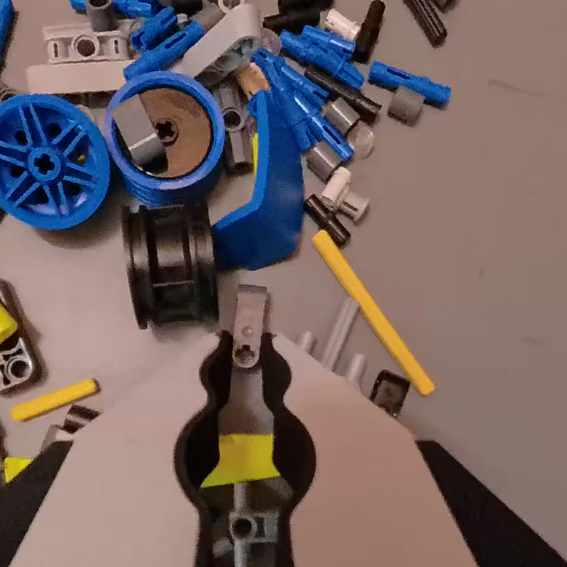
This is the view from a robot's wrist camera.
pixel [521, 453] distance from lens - 160 millimeters
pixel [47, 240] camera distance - 154 millimeters
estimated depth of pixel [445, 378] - 162 millimeters
